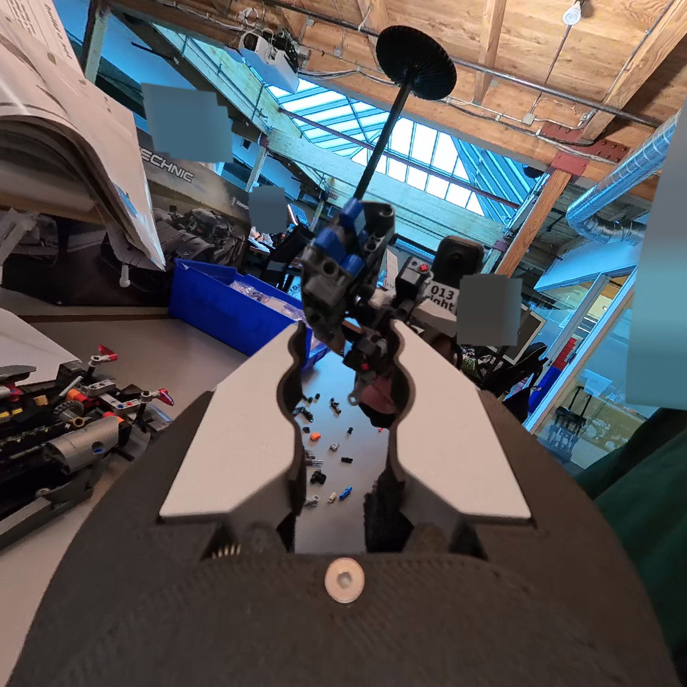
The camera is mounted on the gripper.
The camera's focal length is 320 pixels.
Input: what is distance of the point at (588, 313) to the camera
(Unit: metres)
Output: 4.749 metres, roughly.
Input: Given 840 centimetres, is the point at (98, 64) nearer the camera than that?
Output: Yep.
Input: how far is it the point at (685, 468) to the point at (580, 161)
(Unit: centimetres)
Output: roughly 456.0 centimetres
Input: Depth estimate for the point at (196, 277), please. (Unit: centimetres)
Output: Roughly 57.1 centimetres from the viewpoint.
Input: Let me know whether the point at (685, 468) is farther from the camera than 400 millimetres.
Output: Nope.
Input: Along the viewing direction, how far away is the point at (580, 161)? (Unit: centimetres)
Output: Close to 359.4 centimetres.
